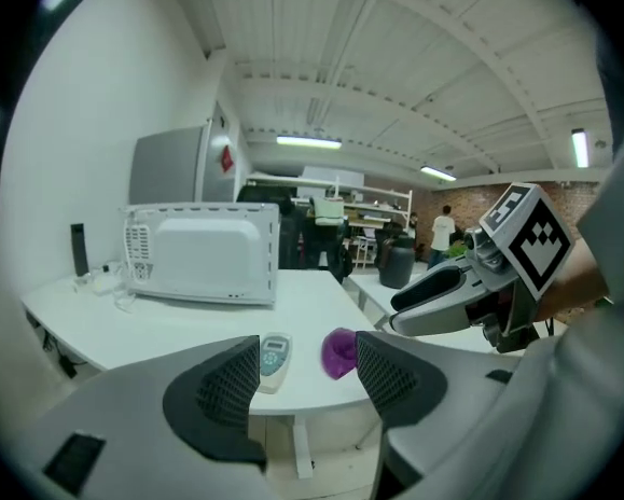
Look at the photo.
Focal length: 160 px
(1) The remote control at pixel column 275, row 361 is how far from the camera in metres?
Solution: 0.21
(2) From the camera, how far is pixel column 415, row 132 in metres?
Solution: 2.40
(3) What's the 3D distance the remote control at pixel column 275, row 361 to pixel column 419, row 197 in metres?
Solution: 6.40
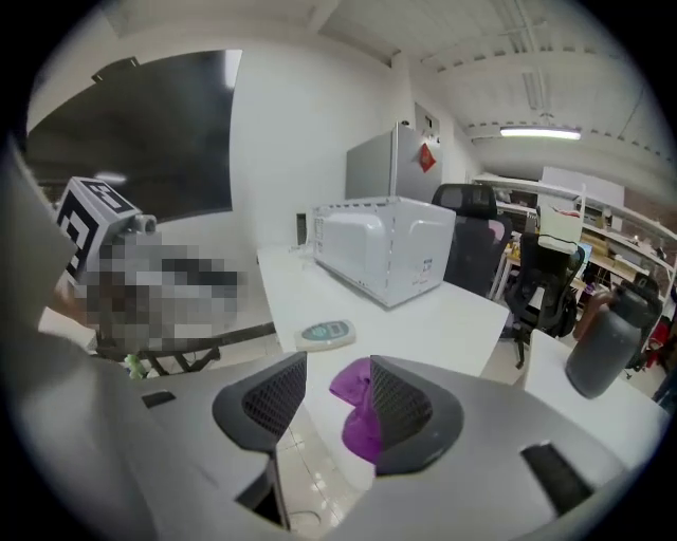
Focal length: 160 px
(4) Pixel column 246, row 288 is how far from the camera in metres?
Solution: 1.08
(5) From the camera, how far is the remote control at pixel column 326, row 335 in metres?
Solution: 0.27
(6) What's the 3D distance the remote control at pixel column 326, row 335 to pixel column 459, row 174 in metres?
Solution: 3.31
